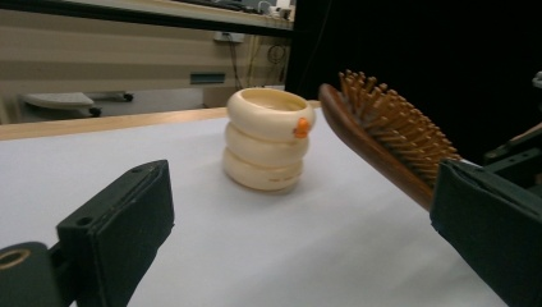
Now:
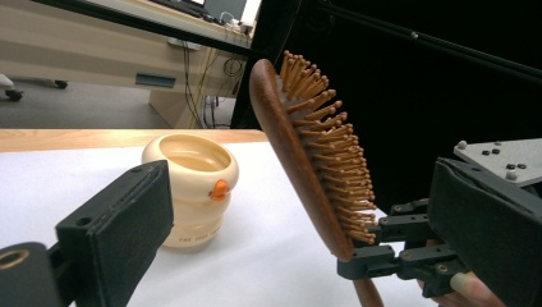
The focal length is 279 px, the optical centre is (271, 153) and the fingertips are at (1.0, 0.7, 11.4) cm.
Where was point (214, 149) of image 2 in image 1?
[287, 99]
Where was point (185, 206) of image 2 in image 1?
[270, 146]
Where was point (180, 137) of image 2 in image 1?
[257, 92]
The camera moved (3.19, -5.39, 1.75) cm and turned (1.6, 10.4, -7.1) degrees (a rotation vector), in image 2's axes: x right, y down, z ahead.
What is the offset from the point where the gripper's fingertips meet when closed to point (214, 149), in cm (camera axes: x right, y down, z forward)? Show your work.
In image 1: (287, 99)
Lens distortion: small
With the camera's turn undone = (287, 99) rotated by (-1.6, -10.4, 7.1) degrees = (242, 106)
Shift in y = 106 - 149 = -43 px
Pixels from centre = 106 - 153 = -47 px
Depth = (focal length · move down - pixels from centre · move ahead) / shift = (279 · (-5.39) - (-47) · 1.75) / (-43) = (-1503.81 - (-82.25)) / (-43) = -1421.56 / (-43) = 33.1 cm
Right of the camera = (x - centre x) · depth / focal length = (214 - 271) · 33.1 / 279 = -6.8 cm
Down from the camera = (y - centre y) · depth / focal length = (149 - 153) · 33.1 / 279 = -0.5 cm
Offset = (right, down, depth) - fingertips = (-6.8, -0.5, 33.1) - (1.0, 0.7, 11.4) = (-7.8, -1.2, 21.7) cm
Between the fingers? no
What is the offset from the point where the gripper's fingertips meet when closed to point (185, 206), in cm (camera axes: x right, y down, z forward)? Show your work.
In image 1: (270, 146)
Lens distortion: small
With the camera's turn undone = (270, 146) rotated by (-1.6, -10.4, 7.1) degrees = (219, 150)
Shift in y = 150 - 206 = -56 px
Pixels from centre = 150 - 153 = -3 px
Depth = (focal length · move down - pixels from centre · move ahead) / shift = (279 · (-5.39) - (-3) · 1.75) / (-56) = (-1503.81 - (-5.25)) / (-56) = -1498.56 / (-56) = 26.8 cm
Right of the camera = (x - centre x) · depth / focal length = (185 - 271) · 26.8 / 279 = -8.3 cm
Down from the camera = (y - centre y) · depth / focal length = (206 - 153) · 26.8 / 279 = 5.1 cm
Offset = (right, down, depth) - fingertips = (-8.3, 5.1, 26.8) - (1.0, 0.7, 11.4) = (-9.3, 4.4, 15.4) cm
Between the fingers? no
